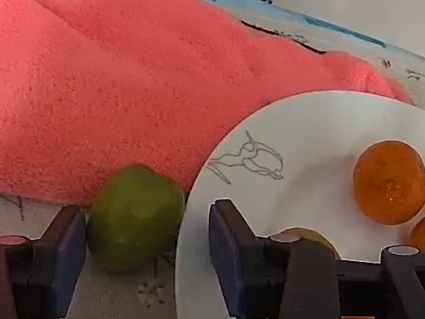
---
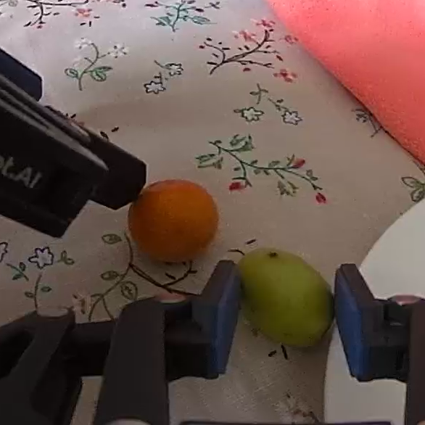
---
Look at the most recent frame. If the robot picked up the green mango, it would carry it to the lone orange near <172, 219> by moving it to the left in the frame.
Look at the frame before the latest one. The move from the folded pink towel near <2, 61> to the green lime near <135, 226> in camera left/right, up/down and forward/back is 48 mm to the right, 51 mm down and 27 mm back.
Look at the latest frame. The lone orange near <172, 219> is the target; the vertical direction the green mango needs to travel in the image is up.
